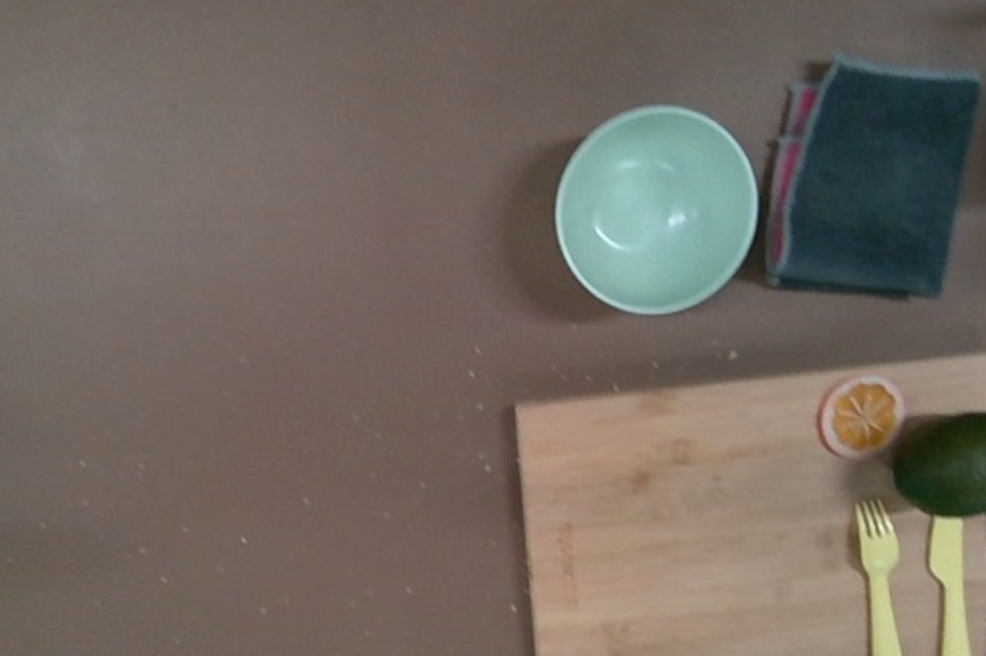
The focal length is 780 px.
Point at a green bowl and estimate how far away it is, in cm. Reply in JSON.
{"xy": [659, 200], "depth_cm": 49.6}
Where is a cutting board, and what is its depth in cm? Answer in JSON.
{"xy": [695, 572], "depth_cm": 55.1}
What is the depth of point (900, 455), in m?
0.513
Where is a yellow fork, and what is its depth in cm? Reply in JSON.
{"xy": [878, 544], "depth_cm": 53.5}
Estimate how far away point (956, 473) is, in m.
0.478
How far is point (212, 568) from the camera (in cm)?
56.8
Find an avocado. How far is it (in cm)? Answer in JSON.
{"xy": [962, 463], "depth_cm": 47.7}
